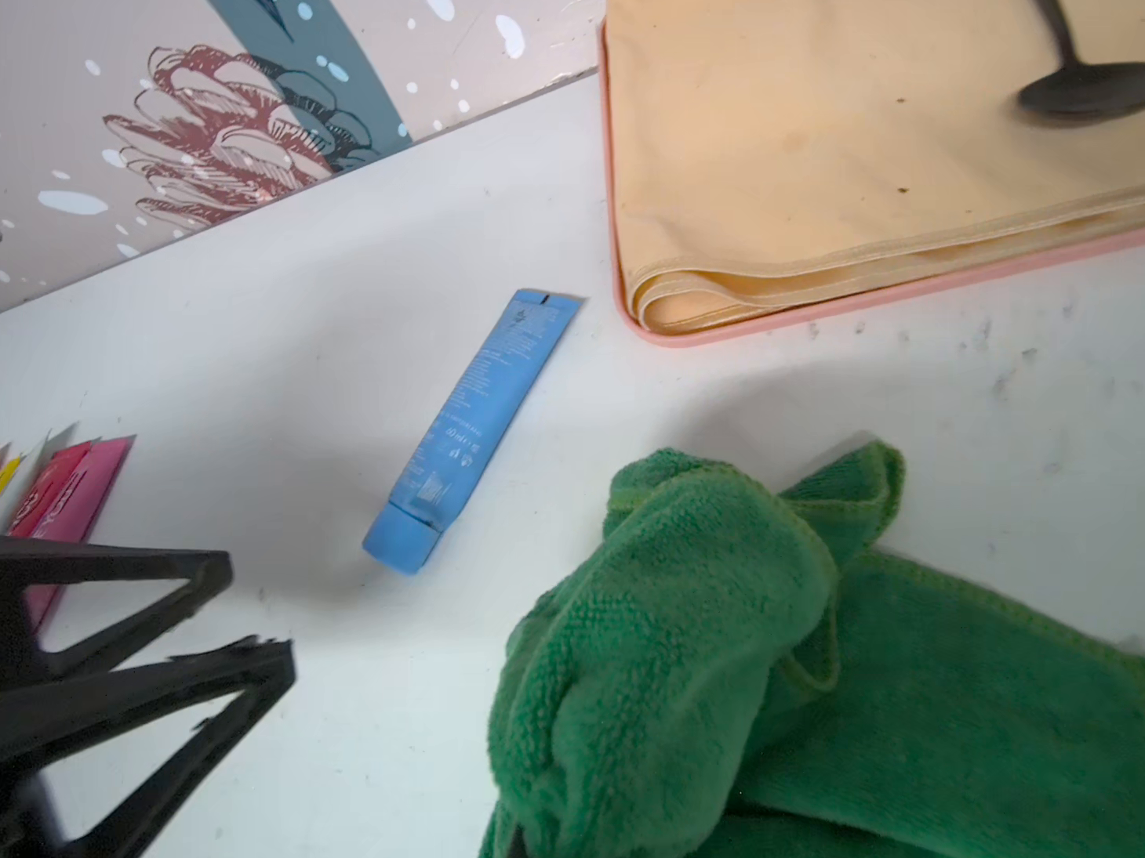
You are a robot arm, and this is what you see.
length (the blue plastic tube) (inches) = 5.8
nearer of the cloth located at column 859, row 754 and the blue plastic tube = cloth
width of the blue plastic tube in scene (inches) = 1.3
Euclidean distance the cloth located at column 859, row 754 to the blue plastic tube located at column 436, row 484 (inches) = 6.9
